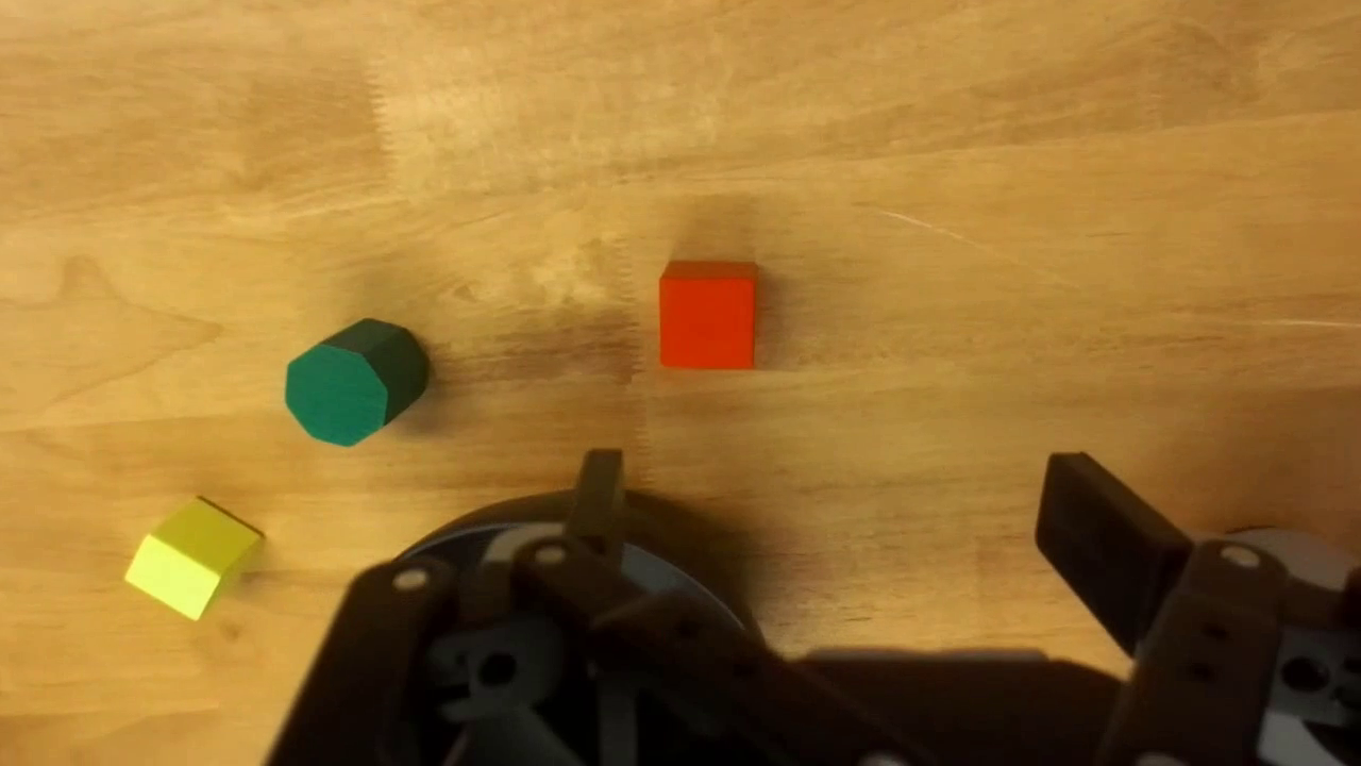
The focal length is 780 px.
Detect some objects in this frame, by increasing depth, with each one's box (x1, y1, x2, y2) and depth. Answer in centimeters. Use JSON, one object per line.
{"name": "red cube", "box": [659, 262, 757, 369], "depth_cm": 26.4}
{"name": "green octagonal block", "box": [285, 318, 429, 446], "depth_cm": 27.7}
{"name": "yellow block", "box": [125, 498, 263, 620], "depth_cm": 32.2}

